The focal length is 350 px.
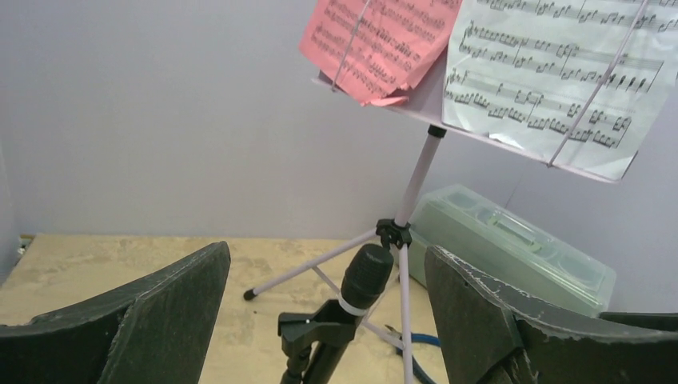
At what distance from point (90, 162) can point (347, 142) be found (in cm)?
51.0

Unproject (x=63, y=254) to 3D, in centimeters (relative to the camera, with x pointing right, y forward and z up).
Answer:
(-52.6, 64.1, -11.5)

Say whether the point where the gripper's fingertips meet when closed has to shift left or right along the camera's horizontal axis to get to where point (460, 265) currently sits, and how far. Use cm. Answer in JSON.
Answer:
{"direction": "right", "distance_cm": 4.5}

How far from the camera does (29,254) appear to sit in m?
0.625

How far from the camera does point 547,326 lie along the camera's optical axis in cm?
6.5

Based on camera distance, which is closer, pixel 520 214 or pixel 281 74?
pixel 281 74

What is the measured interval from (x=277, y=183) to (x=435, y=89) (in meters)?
0.471

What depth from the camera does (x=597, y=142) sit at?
12.94 inches

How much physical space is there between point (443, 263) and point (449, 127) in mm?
309

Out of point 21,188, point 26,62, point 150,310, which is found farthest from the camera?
point 21,188

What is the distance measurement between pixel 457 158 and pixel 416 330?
0.455 meters

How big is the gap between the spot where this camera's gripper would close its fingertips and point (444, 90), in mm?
315

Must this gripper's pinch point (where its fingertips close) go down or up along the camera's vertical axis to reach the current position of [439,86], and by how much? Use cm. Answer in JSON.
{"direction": "up", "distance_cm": 15.1}

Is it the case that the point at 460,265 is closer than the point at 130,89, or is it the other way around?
the point at 460,265

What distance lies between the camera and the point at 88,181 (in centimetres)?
65.7

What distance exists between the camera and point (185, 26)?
1.908 ft

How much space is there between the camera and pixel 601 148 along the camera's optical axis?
0.327 meters

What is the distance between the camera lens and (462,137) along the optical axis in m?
0.884

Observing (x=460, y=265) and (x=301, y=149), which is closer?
(x=460, y=265)

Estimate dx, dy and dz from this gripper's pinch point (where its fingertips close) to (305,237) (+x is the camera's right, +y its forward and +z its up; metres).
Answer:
(-0.090, 0.741, -0.088)

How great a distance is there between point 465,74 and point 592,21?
0.398ft

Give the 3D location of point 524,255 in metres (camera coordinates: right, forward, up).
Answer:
(0.358, 0.677, -0.123)

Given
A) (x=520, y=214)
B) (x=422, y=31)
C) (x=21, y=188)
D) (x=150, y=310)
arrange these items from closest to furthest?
(x=150, y=310), (x=422, y=31), (x=21, y=188), (x=520, y=214)

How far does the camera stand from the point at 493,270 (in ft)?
2.338

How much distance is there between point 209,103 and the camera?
0.657 m

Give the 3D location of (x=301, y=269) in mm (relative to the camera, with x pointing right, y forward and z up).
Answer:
(-76, 620, -136)

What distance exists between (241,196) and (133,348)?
0.719 m
